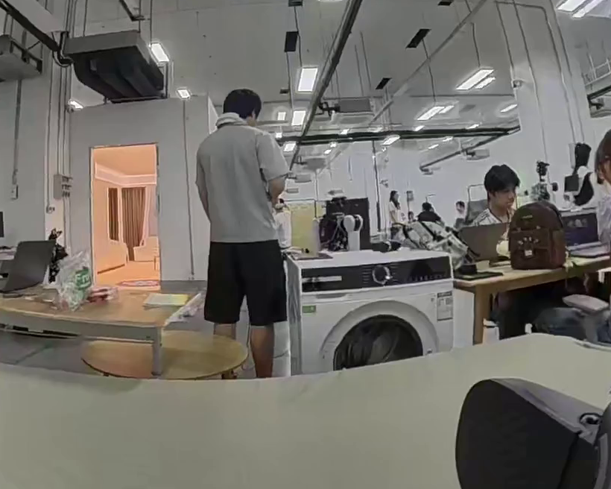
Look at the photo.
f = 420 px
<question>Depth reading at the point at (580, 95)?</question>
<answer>5.81 m</answer>
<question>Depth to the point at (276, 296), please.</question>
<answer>2.19 m</answer>
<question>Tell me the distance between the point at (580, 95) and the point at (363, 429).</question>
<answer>7.14 m</answer>
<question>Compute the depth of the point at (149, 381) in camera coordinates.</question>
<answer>1.12 m</answer>
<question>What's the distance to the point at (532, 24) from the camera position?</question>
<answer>5.86 m</answer>
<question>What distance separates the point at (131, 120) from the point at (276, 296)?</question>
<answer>5.06 m</answer>
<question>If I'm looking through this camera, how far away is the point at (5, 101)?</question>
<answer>4.96 m</answer>
